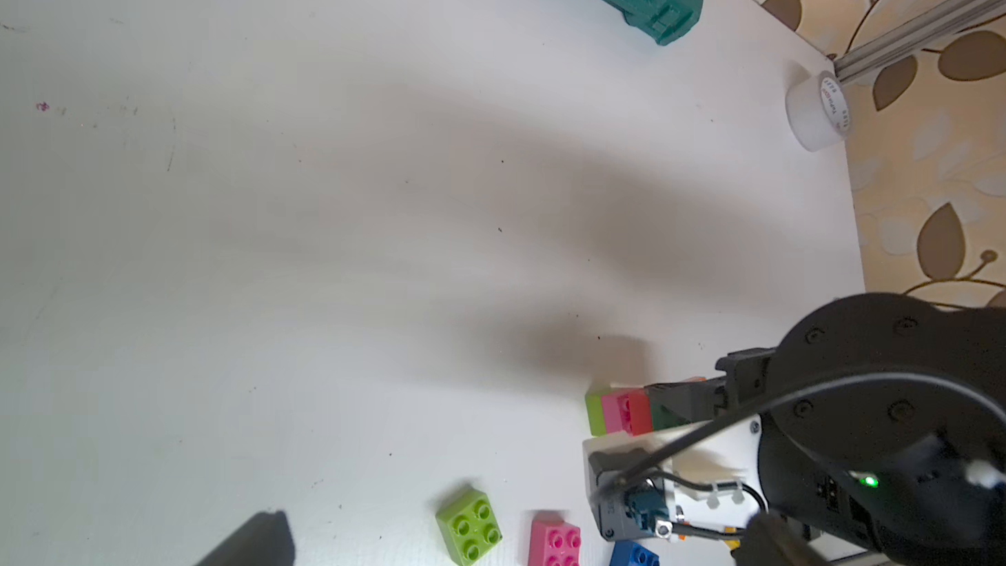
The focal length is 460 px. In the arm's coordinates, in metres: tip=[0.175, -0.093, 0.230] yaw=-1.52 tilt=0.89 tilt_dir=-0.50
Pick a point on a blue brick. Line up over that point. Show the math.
Blue brick: pixel (634, 565)
Where the gripper would land: (311, 450)
Error right in the picture: about 0.242 m
Error up in the picture: about -0.090 m
Picture right, in the arm's axes = (cos(yaw), sin(yaw)) = (cos(-1.52), sin(-1.52)) = (0.051, -0.999)
Picture up, in the arm's axes = (-sin(yaw), cos(yaw)) = (0.999, 0.051)
Move = error right * picture right + error up * picture up = 0.242 * (0.051, -0.999) + (-0.090) * (0.999, 0.051) = (-0.078, -0.246) m
New position = tip + move = (0.175, -0.093) + (-0.078, -0.246) = (0.097, -0.339) m
Length of the move = sqrt((-0.078)^2 + (-0.246)^2) = 0.258 m
Lined up already (within 0.02 m)? 0.258 >= 0.02, so no
